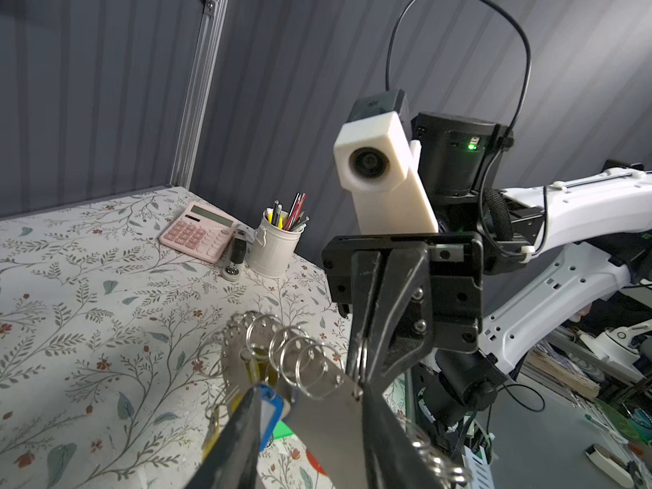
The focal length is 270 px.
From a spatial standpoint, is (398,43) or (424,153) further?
(398,43)

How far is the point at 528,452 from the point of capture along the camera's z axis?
1.699 feet

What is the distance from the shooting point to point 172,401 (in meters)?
0.32

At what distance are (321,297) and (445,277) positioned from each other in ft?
1.53

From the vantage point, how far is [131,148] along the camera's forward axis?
607mm

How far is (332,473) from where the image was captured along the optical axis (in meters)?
0.13

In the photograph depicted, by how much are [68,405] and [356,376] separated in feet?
1.08

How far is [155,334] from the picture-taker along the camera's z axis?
37.2 centimetres

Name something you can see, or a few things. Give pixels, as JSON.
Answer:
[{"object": "keyring", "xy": [270, 414]}]

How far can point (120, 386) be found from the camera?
0.30 m

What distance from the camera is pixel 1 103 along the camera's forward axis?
0.37 m

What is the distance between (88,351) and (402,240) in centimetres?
38.2

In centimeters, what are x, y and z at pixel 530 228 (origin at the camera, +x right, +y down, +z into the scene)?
(20.4, -1.5, 28.8)

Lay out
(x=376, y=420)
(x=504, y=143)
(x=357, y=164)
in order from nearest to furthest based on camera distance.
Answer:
(x=376, y=420), (x=357, y=164), (x=504, y=143)

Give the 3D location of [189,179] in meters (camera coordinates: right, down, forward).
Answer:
(-0.409, -0.183, 0.798)

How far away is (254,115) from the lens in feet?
2.32

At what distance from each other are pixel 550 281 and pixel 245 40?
76.9cm

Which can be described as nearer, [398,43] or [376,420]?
[376,420]
